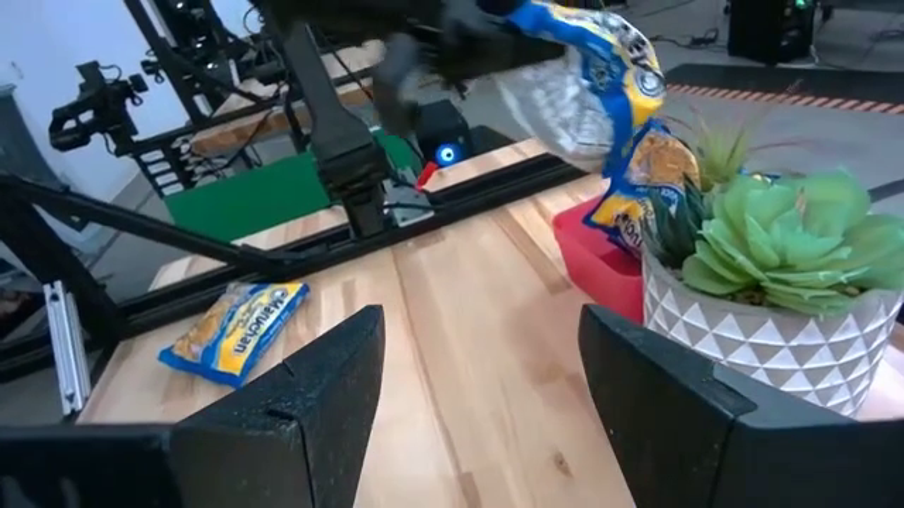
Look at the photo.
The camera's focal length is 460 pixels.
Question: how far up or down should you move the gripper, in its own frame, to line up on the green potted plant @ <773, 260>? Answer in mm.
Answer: Move 27 mm down.

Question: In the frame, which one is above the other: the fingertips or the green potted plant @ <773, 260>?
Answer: The green potted plant @ <773, 260> appears above the fingertips in the frame.

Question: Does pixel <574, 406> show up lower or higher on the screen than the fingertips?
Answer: In the picture, pixel <574, 406> appears lower than the fingertips.

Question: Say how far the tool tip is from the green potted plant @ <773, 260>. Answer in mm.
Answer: Distance is 188 mm.

